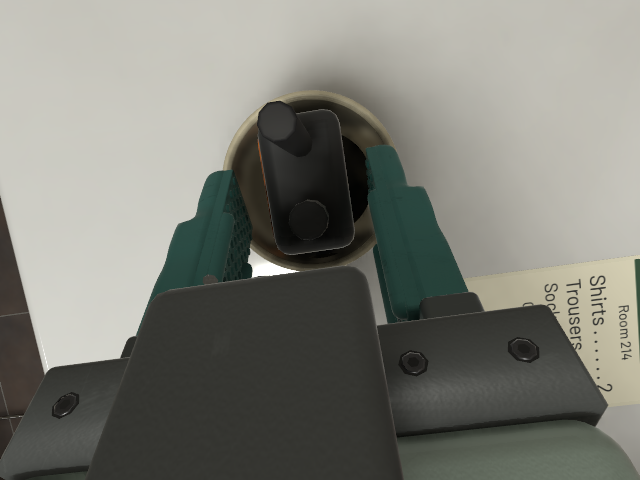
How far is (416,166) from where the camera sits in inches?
10.65

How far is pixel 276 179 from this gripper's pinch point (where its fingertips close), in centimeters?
1.2

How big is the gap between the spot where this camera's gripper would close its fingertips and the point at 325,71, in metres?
0.14

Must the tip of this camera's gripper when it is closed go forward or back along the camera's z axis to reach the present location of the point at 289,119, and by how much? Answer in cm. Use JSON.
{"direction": "back", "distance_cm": 5.9}

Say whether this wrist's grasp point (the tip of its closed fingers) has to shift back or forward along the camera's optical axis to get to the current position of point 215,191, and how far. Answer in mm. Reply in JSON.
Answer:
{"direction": "back", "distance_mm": 19}

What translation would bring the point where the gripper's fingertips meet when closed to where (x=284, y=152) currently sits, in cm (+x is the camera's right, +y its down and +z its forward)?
(-0.8, -1.3, -0.4)

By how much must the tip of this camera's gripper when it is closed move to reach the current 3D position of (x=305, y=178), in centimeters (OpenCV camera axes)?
(0.0, -0.4, -0.3)

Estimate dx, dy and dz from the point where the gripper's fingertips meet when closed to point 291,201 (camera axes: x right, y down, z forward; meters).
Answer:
(-0.005, 0.005, -0.001)

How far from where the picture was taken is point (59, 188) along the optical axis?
0.28 metres

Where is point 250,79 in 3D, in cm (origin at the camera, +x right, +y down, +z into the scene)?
(-4.5, -10.5, 26.8)

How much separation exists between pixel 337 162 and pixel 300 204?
0.02 meters

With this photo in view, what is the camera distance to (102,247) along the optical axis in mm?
289

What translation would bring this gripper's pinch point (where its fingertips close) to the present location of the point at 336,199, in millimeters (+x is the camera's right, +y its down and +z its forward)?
(12, 4, -2)

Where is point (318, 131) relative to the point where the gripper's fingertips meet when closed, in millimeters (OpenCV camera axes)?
(5, -21, -5)

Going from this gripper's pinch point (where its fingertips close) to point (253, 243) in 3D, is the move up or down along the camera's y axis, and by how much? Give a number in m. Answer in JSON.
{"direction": "down", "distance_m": 0.021}

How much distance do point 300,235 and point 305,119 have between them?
44 millimetres

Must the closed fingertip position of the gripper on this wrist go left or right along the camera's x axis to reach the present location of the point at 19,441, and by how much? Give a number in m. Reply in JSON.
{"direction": "left", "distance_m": 0.044}

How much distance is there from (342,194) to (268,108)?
2.47 inches

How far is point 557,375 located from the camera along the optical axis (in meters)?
0.06

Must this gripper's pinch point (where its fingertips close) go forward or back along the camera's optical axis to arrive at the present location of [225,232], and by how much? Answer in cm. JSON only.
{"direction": "back", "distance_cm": 3.5}
